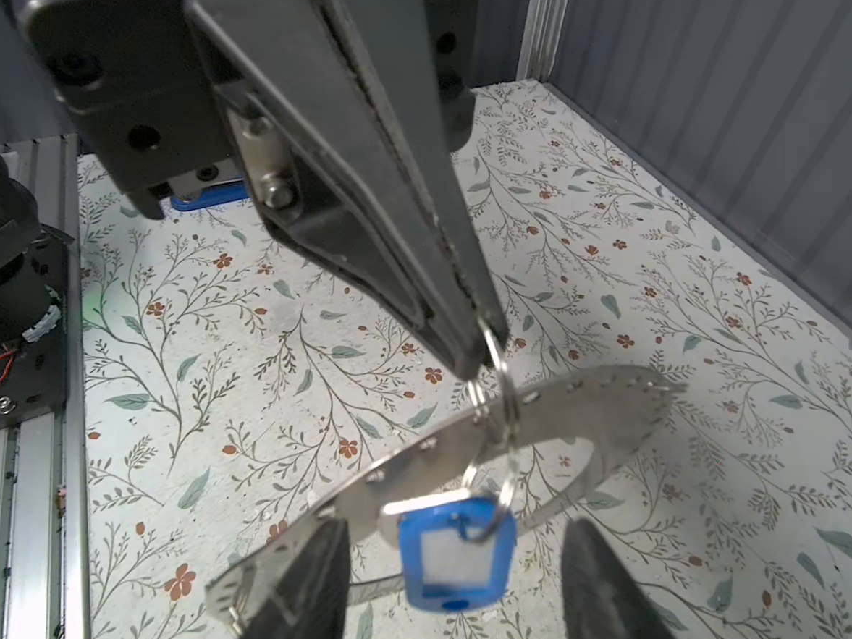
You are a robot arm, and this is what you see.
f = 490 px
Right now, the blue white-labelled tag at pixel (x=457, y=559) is 0.7 centimetres from the gripper tips.
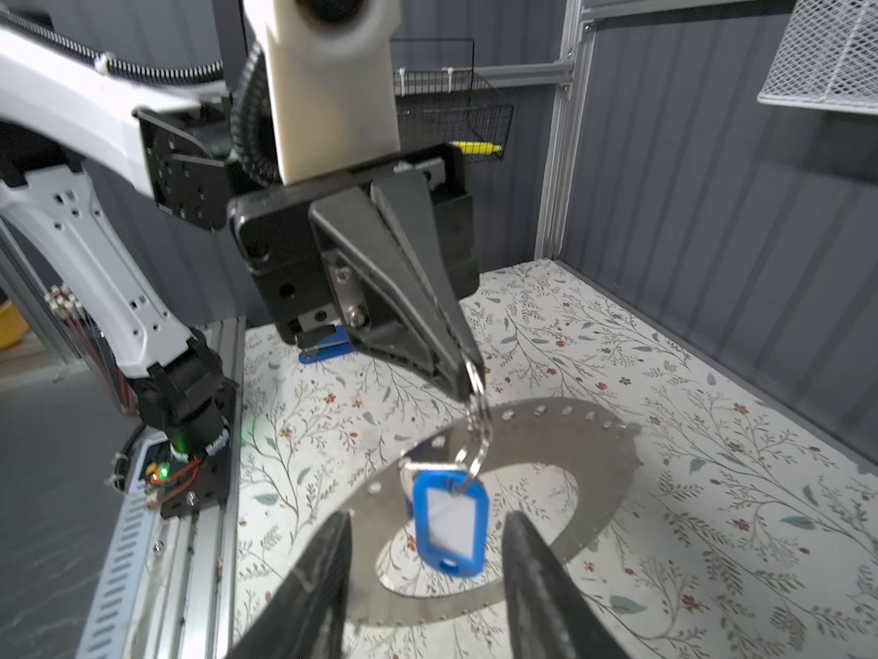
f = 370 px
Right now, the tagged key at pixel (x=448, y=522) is 0.7 centimetres from the gripper tips.
